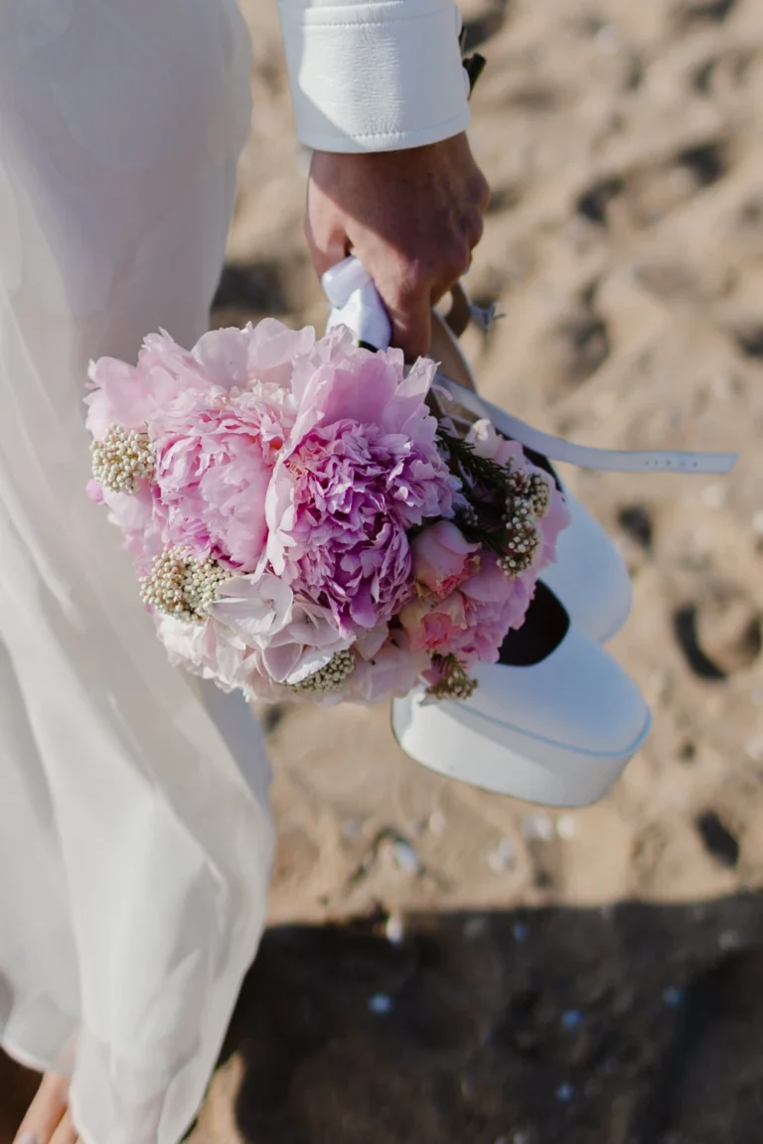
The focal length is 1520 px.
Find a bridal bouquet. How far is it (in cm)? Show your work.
Pixel: (317, 514)
Endpoints: (90, 412), (527, 608)
Span in pixels = √((527 - 90)² + (608 - 412)²) = 479 px
Actual span ≈ 23.3 cm
Depth = focal length × actual span / span in pixels = 1520 × 23.3 / 479 = 73.9 cm
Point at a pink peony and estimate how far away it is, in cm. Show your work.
Pixel: (356, 483)
Endpoints: (342, 634), (368, 351)
Span in pixels = √((368 - 342)² + (634 - 351)²) = 284 px
Actual span ≈ 13.5 cm
Depth = focal length × actual span / span in pixels = 1520 × 13.5 / 284 = 72.3 cm
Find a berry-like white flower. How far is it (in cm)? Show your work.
Pixel: (182, 585)
Endpoints: (141, 585), (228, 577)
Span in pixels = √((228 - 141)² + (585 - 577)²) = 87 px
Actual span ≈ 4.3 cm
Depth = focal length × actual span / span in pixels = 1520 × 4.3 / 87 = 75.1 cm
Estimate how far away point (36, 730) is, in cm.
93.6
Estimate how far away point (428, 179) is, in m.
0.826
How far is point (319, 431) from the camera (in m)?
0.717
